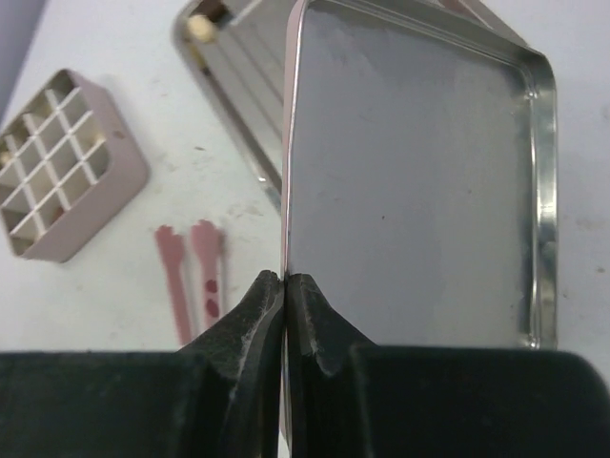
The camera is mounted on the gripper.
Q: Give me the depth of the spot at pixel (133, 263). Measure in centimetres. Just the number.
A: 47.9
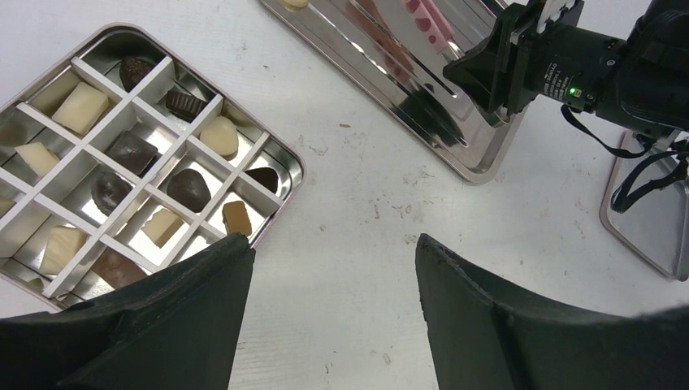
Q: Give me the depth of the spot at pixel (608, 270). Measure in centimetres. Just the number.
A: 48.2
